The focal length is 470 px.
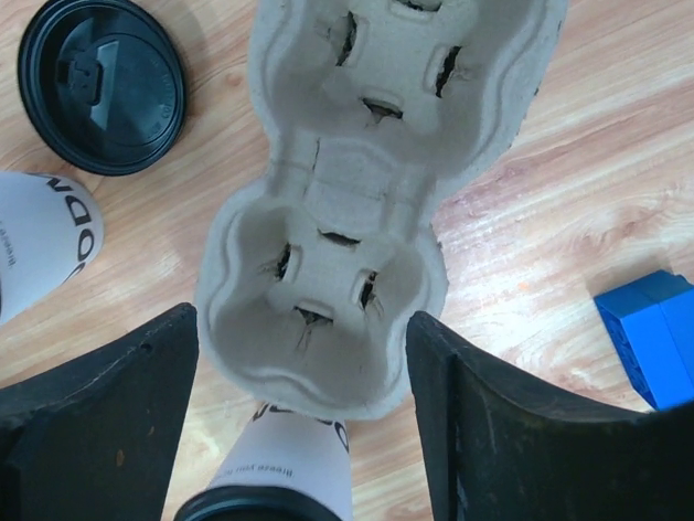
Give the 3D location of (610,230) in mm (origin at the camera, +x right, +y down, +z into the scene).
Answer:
(144, -17, 266)

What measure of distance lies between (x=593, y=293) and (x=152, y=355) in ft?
0.822

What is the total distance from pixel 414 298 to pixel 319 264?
6.1 centimetres

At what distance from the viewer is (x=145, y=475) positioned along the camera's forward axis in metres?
0.101

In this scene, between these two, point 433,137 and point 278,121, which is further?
point 433,137

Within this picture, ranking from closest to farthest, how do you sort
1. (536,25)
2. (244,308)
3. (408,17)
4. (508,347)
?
(536,25) < (408,17) < (244,308) < (508,347)

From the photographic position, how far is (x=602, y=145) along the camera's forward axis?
254 mm

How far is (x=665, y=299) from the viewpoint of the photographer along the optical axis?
244 millimetres

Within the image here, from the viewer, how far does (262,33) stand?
0.174 m

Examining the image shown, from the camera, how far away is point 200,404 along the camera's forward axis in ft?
1.029

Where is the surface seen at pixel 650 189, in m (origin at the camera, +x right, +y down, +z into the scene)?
(0.161, -0.038, 0.259)

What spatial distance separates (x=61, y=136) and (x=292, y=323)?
167mm

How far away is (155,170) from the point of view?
0.273 m

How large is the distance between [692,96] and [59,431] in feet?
0.984

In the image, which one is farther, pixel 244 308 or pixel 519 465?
pixel 244 308

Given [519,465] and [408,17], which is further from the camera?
[408,17]

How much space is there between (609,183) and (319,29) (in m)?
0.175

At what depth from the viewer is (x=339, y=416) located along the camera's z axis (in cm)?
21.6

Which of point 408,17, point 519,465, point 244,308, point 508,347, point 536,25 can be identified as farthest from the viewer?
point 508,347

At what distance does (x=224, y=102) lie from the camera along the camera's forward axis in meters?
0.261

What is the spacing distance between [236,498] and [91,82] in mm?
225

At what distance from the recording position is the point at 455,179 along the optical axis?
183 millimetres

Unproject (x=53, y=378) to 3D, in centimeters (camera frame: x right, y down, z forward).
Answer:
(-5.5, 2.2, 8.5)
